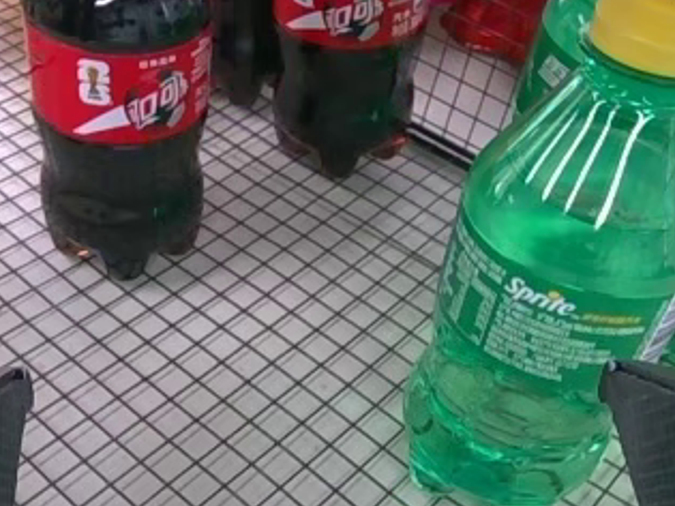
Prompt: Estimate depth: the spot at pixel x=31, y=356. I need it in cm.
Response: Roughly 29.0 centimeters.

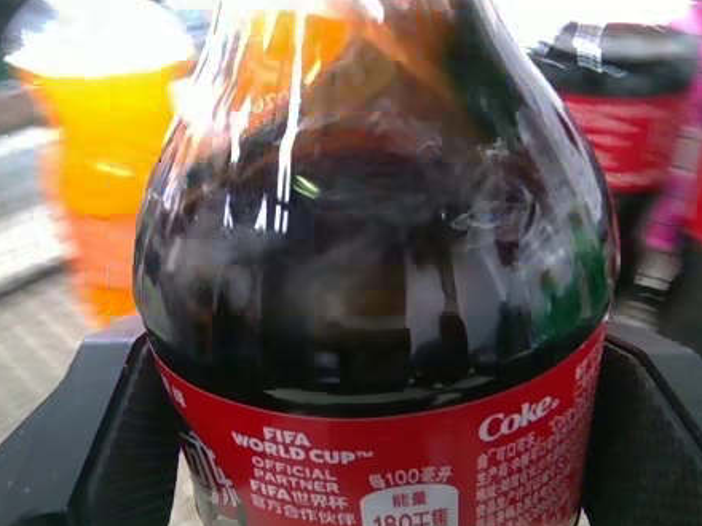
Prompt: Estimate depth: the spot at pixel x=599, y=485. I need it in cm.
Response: Roughly 8.0 centimeters.

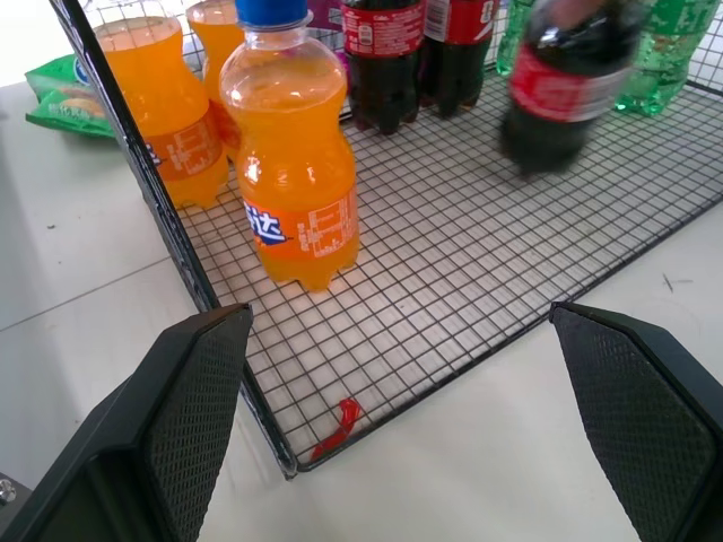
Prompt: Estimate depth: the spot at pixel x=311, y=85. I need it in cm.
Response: Roughly 18.9 centimeters.

